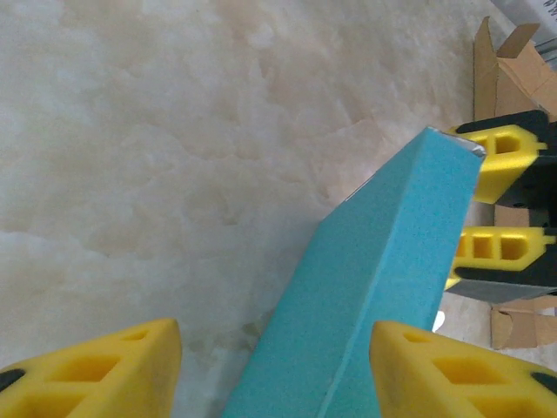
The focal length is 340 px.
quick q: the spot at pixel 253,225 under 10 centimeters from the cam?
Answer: no
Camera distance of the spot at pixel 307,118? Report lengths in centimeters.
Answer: 26.5 centimeters
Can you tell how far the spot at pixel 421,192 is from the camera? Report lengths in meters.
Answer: 0.134 meters
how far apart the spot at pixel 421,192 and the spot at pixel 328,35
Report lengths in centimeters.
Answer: 20.8 centimeters
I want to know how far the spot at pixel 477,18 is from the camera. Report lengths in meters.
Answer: 0.473 meters
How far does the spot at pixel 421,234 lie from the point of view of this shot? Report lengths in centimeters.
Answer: 13.0 centimeters
